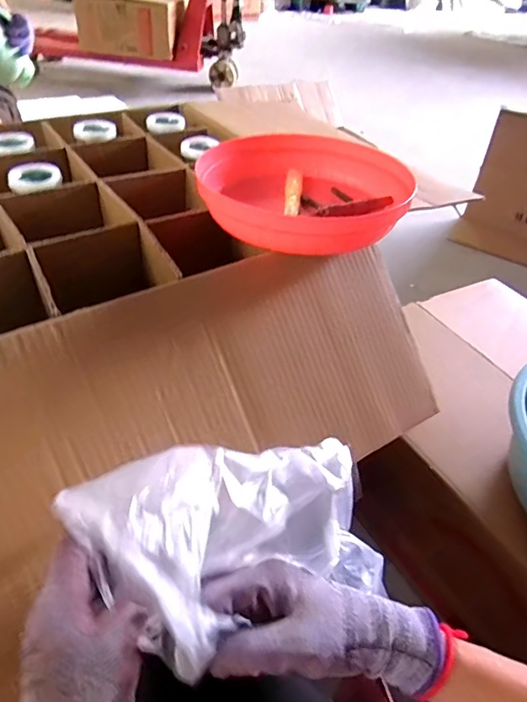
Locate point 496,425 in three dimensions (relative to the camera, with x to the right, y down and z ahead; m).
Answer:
(0.464, 0.149, 0.989)

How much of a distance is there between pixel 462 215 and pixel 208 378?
204.8 centimetres

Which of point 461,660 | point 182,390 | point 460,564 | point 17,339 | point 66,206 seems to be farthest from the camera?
point 460,564

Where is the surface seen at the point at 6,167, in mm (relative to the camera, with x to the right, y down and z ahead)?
(-302, -216, 583)

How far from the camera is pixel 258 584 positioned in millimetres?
299

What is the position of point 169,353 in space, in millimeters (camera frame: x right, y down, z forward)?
(-79, 2, 418)

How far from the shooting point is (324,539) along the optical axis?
1.081ft

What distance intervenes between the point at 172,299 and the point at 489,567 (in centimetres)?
58.9

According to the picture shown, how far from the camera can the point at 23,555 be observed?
0.351 metres

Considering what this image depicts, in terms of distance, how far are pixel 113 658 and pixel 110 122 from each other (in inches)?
26.31

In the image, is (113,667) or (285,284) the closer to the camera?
(113,667)

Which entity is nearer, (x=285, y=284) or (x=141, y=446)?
(x=141, y=446)

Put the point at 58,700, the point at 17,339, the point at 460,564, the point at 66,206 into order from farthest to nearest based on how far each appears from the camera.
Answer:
the point at 460,564, the point at 66,206, the point at 17,339, the point at 58,700

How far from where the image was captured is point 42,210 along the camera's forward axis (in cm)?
55.7

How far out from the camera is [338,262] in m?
0.510

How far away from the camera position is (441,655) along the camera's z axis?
303 mm

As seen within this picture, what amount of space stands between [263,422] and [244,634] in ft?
0.643

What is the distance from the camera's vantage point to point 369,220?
0.444 metres

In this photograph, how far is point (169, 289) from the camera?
421mm

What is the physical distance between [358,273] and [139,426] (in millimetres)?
274

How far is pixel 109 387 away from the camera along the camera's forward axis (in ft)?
1.287

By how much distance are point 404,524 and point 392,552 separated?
8.9 cm

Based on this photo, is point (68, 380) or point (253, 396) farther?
point (253, 396)
